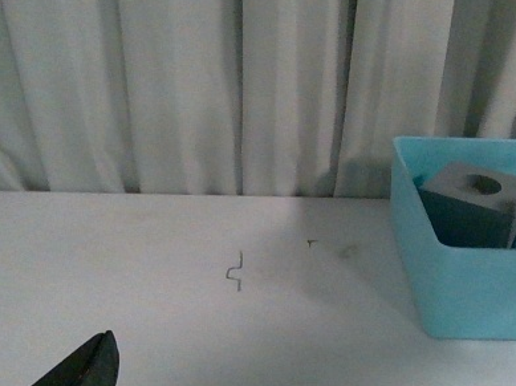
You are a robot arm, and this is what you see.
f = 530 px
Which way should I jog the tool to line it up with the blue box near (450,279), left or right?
To center on the blue box near (450,279), the arm must translate right.

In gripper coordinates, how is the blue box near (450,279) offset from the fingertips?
The hand-frame displacement from the fingertips to the blue box near (450,279) is 13.4 cm to the right, 18.3 cm down and 27.4 cm forward.

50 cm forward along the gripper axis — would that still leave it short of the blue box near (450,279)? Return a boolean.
false

